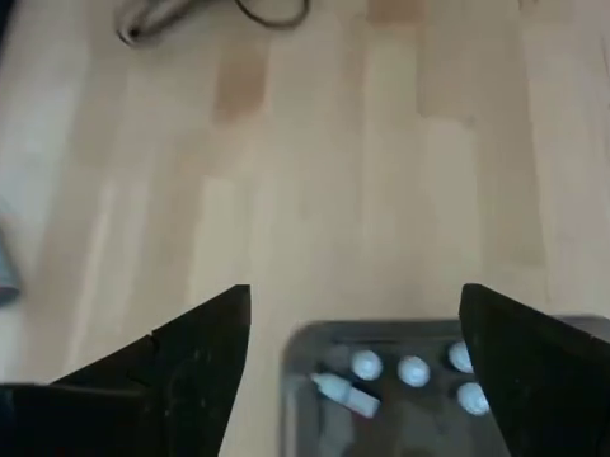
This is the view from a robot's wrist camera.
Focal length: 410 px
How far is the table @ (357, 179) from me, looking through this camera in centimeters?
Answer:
35.0 cm
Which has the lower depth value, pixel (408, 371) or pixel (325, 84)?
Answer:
Pixel (408, 371)
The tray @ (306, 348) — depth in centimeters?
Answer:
31.4 cm
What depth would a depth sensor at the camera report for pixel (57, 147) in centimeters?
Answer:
40.1 cm
